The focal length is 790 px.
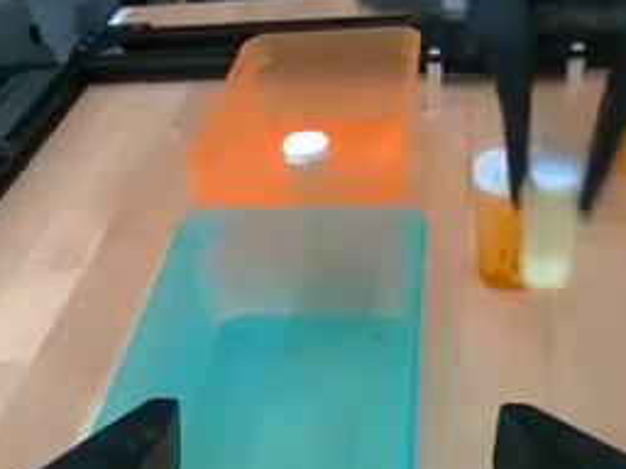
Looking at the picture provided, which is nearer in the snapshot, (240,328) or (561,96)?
(240,328)

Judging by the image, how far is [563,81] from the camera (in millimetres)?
628

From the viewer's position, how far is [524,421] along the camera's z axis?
0.097 metres

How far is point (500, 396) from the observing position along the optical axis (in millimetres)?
385

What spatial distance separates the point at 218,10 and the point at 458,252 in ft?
1.451

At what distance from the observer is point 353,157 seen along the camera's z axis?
466 mm

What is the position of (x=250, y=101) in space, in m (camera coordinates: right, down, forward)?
(-0.042, -0.086, 0.529)

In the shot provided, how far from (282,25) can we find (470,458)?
487mm

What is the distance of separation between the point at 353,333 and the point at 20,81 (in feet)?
8.684

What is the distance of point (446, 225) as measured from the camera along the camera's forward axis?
50.1cm

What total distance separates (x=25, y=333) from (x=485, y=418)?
0.874 ft

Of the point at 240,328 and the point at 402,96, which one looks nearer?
the point at 240,328

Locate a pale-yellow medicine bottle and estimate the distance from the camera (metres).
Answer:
(553, 228), 0.362 metres

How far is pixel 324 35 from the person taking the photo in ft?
1.919

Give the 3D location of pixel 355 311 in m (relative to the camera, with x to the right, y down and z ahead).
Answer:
(0.023, 0.043, 0.438)

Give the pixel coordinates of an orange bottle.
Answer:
(497, 221)

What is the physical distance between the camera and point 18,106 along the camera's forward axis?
2632 millimetres

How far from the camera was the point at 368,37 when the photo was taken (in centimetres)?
58.3

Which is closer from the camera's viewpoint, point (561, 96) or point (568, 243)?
point (568, 243)
